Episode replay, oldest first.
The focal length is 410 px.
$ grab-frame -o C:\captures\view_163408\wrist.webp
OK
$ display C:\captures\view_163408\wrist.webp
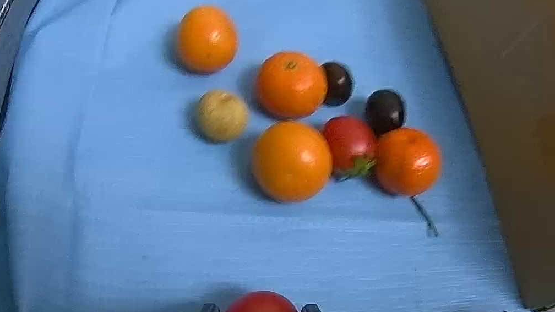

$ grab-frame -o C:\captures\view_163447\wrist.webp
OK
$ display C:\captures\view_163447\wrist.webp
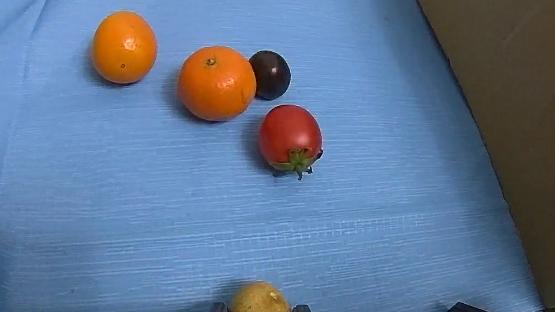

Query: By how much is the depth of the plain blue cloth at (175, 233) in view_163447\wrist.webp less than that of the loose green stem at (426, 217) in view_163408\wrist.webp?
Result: 5.0 cm
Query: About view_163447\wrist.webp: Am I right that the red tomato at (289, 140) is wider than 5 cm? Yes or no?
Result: No
